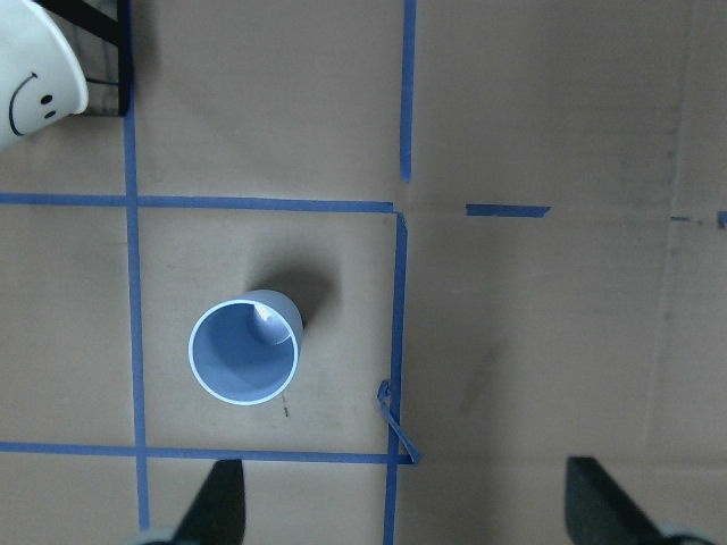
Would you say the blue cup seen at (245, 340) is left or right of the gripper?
left
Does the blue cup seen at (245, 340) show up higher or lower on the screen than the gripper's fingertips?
higher
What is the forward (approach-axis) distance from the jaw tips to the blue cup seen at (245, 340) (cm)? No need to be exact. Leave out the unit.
31
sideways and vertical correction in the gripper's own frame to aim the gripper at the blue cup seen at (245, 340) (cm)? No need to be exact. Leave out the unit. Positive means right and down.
-12, 3
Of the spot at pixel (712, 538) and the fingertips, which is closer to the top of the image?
the fingertips
